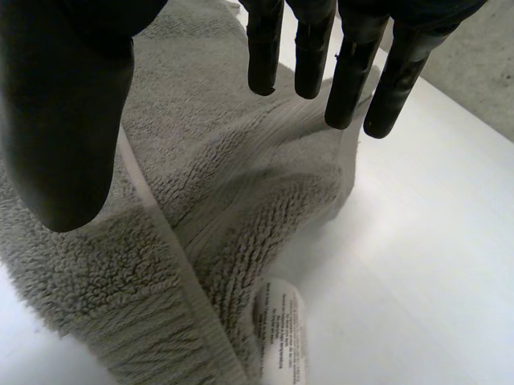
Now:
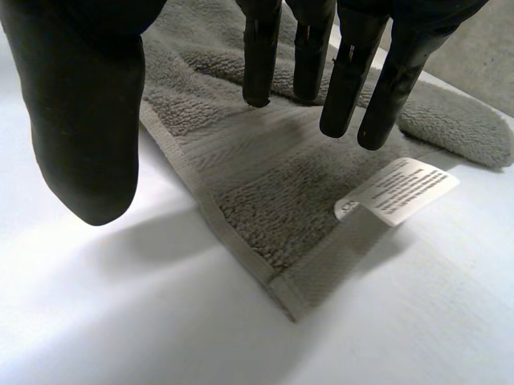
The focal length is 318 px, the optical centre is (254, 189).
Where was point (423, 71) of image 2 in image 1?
hidden
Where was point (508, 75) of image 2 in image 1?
[468, 70]
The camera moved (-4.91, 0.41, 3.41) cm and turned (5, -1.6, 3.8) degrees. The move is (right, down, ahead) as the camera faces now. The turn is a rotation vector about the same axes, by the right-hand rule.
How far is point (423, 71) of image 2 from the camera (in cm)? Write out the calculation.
Same point in image 1: hidden, so can't triangulate
Depth ≈ 64.2 cm
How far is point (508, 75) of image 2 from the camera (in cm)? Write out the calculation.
Same point in image 1: (468, 70)
Lens distortion: small
With the camera's turn undone = (468, 70) rotated by (-5, 1.6, -3.8) degrees = (467, 85)
Shift in x = 467 − 508 = -41 px
Pixels from centre = 467 − 254 = 213 px
Depth = (focal length × move right − pixels from centre × move ahead) ÷ shift = (318 × (-4.91) − 213 × 3.41) ÷ (-41) = (-1561.38 − 726.33) ÷ (-41) = -2287.71 ÷ (-41) = 55.8 cm
